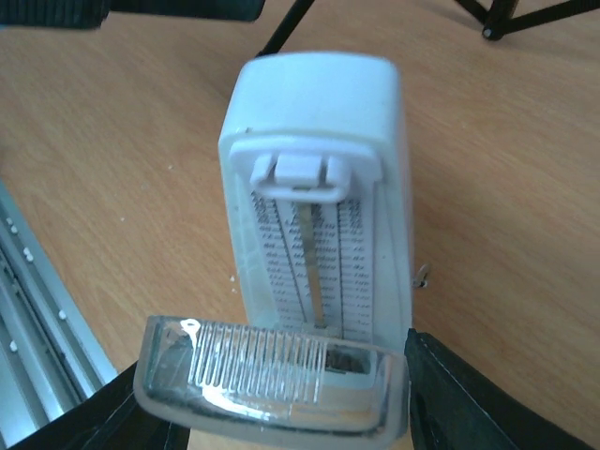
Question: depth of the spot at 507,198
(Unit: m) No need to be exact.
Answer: 0.28 m

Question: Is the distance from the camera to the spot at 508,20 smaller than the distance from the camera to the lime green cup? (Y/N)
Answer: not in frame

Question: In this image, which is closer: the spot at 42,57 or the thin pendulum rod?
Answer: the thin pendulum rod

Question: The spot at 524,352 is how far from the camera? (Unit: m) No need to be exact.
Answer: 0.23 m

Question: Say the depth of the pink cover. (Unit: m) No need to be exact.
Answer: no pink cover in this image

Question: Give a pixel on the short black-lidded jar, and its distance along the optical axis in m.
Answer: not in view

